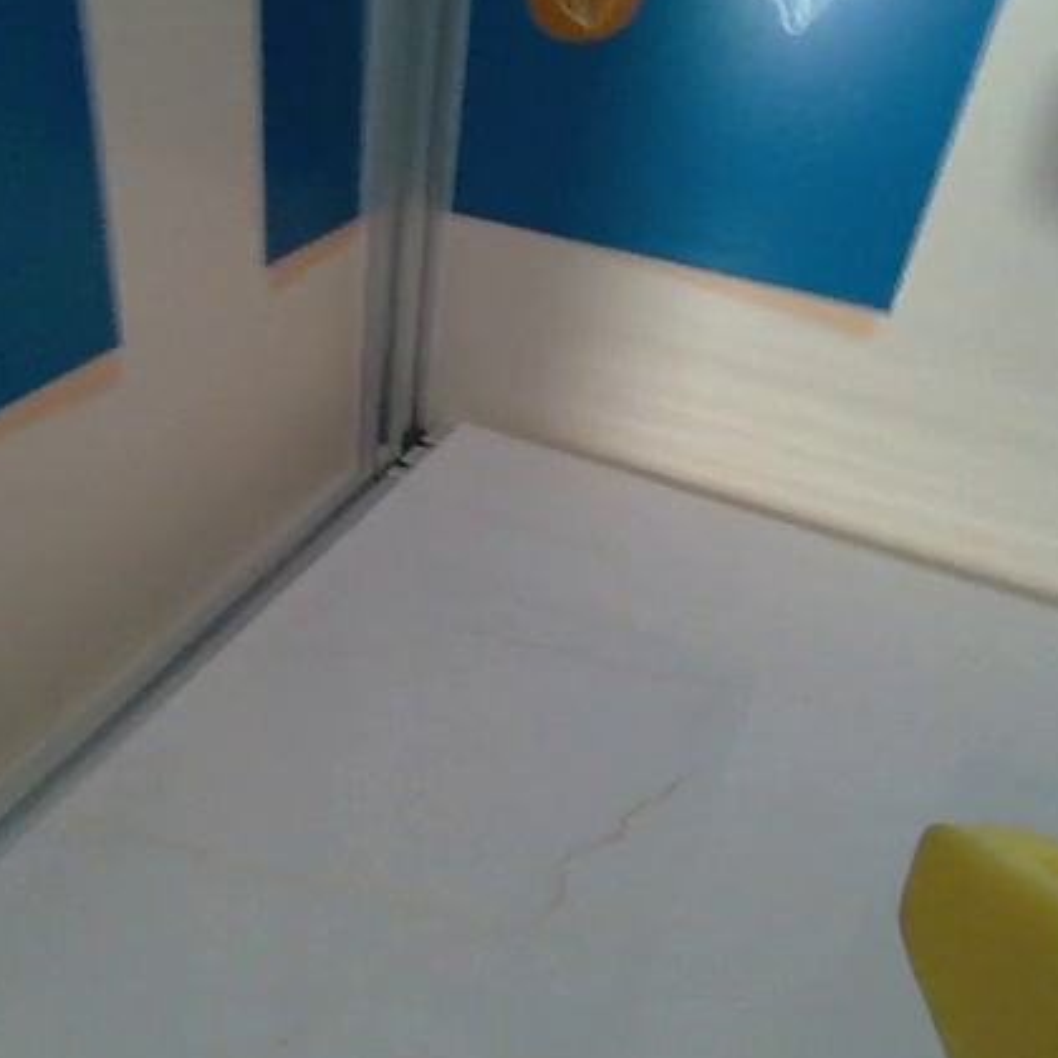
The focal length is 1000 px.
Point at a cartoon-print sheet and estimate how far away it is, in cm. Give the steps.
Pixel: (718, 87)
Edge pixels: (467, 61), (957, 107)
Span in pixels = sqrt((957 - 467)^2 + (107 - 61)^2) = 492 px
True span: about 24.6 cm
Depth = focal length * true span / span in pixels = 1000 * 24.6 / 492 = 50.0 cm
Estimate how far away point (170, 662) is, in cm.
49.1
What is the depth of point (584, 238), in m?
0.566
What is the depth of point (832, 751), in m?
0.424
